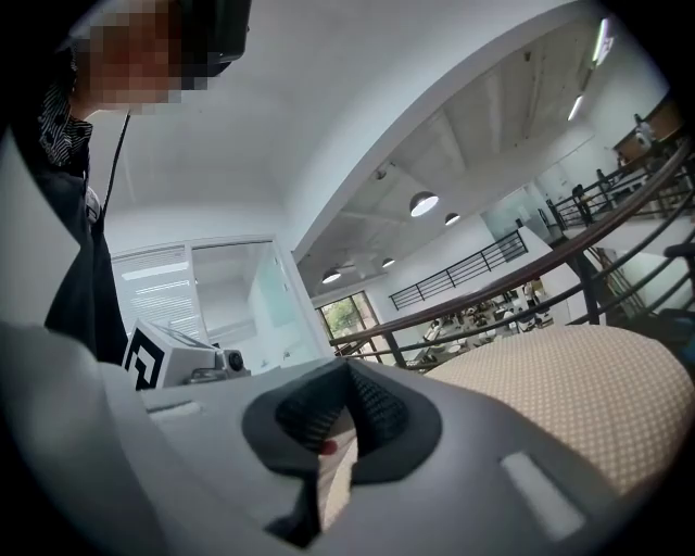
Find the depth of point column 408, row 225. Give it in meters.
6.922

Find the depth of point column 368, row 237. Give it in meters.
6.448

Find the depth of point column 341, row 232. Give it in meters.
5.462

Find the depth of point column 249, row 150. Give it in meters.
1.926

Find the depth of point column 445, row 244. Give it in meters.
7.080

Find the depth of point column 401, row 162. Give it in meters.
3.886

